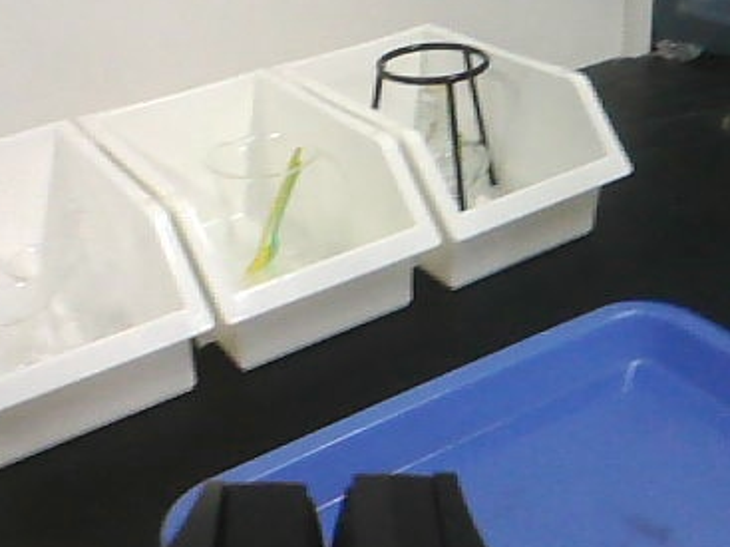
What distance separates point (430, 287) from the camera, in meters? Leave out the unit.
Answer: 0.682
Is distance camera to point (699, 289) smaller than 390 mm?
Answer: No
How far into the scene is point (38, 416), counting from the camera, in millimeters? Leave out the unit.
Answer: 541
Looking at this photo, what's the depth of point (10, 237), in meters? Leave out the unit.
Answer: 0.703
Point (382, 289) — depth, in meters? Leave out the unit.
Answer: 0.639
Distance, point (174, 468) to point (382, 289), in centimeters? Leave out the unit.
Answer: 18.3
